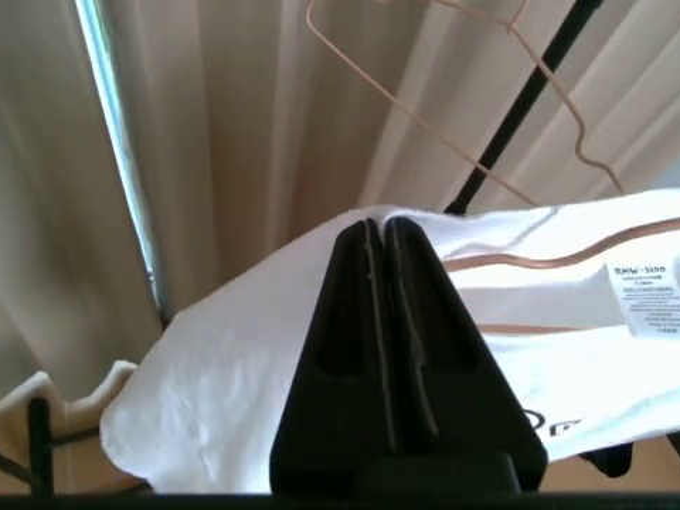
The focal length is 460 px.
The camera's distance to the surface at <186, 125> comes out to 63.0 centimeters.
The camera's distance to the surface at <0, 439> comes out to 110.7 centimeters.
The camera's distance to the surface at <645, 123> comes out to 105.3 centimeters.
